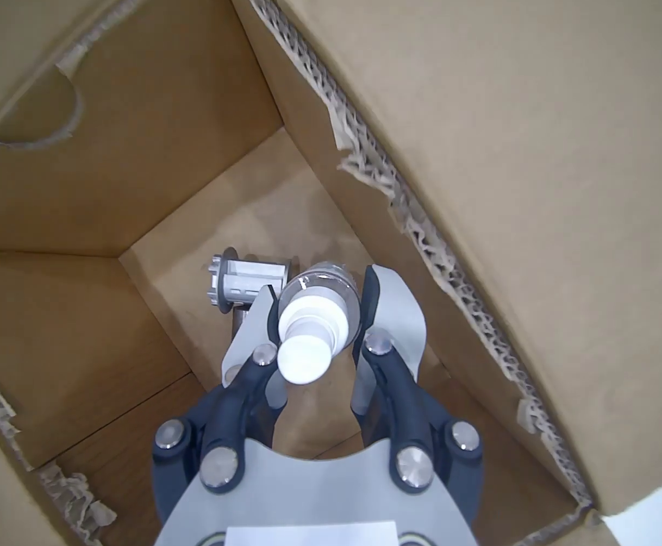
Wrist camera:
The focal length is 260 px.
Please compare point column 173, row 409 and the cardboard box located at column 450, row 125 and say which is nearer to the camera. Reply in plain English.
The cardboard box located at column 450, row 125 is closest.
Please compare point column 62, row 357 and point column 553, row 272 and say which is nearer to the camera. Reply in plain English.
Point column 553, row 272 is closest.
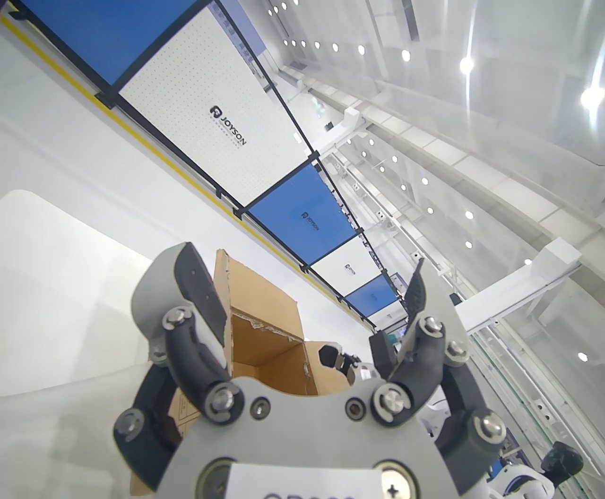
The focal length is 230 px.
Please compare point column 434, row 60 and the box located at column 265, row 325 and say which is nearer to the camera. Reply in plain English.
The box located at column 265, row 325 is closest.
Please compare point column 503, row 366 and point column 217, row 241 and say which is nearer to the camera. Reply in plain English.
Point column 217, row 241 is closest.
